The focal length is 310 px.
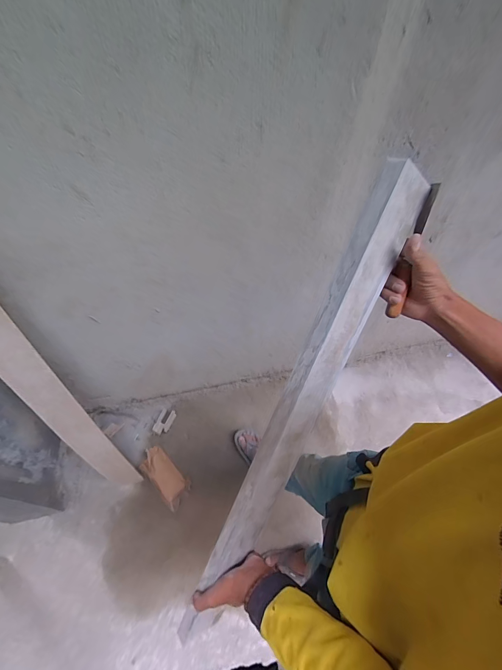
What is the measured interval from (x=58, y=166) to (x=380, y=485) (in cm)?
71.7

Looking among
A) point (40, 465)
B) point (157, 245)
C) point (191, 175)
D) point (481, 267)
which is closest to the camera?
point (191, 175)

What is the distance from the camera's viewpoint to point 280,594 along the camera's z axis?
410mm

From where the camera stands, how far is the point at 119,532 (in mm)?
1053

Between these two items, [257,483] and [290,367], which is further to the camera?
[290,367]

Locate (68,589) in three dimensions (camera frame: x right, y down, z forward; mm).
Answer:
(-622, 868, 1049)

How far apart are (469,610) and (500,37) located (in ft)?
3.07

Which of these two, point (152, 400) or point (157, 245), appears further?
point (152, 400)

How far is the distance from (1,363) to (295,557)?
1.11 meters

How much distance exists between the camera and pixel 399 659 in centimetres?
32.4

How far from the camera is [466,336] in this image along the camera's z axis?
0.42 m

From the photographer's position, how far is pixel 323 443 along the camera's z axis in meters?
1.43

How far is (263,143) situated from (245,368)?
874 mm

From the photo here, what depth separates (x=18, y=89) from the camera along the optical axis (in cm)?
44.4

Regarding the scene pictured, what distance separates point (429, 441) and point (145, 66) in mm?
653

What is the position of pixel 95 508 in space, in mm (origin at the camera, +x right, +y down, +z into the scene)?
(-590, 657, 1168)

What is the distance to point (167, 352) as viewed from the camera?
42.65 inches

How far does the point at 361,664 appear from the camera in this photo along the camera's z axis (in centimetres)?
32.5

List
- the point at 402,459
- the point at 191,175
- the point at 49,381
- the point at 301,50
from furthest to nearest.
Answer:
the point at 49,381 → the point at 191,175 → the point at 301,50 → the point at 402,459

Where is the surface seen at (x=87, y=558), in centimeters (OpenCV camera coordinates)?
(-58.1, 79.5, 109.6)

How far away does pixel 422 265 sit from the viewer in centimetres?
37.4

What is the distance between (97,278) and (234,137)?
45.1cm

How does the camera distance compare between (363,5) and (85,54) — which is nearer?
(85,54)
